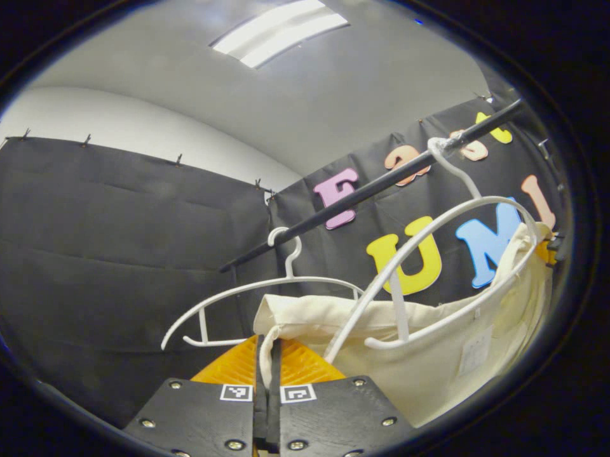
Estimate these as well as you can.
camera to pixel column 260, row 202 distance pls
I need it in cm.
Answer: Looks like 134.9 cm.
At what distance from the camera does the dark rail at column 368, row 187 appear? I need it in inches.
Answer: Around 9.8 in.
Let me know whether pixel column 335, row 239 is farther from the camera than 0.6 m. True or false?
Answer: true
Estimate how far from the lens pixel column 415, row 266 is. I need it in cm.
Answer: Close to 70.0 cm.
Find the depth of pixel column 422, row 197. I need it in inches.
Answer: Looks like 31.4 in.
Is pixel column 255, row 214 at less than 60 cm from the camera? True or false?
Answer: false
